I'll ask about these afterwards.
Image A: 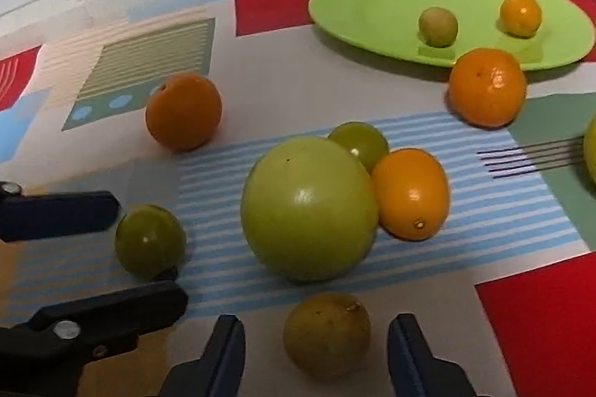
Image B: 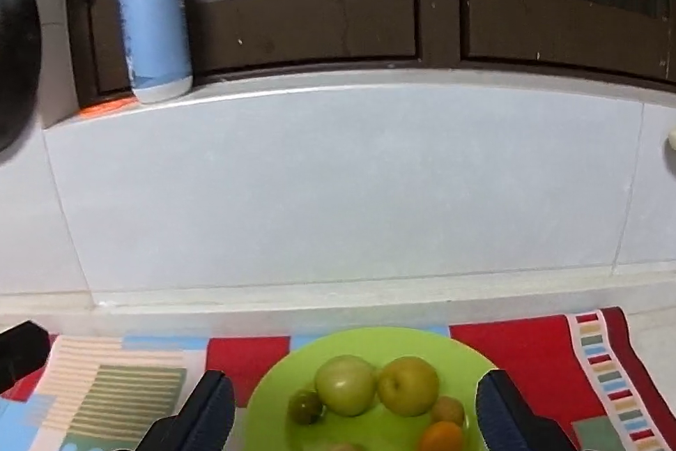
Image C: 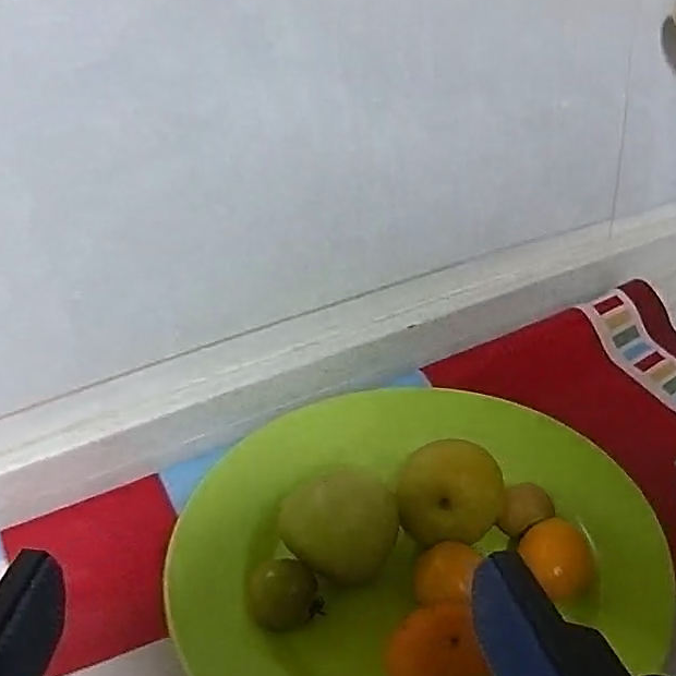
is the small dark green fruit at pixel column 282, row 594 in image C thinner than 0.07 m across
yes
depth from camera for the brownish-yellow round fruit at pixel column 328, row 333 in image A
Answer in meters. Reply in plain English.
About 0.118 m from the camera.
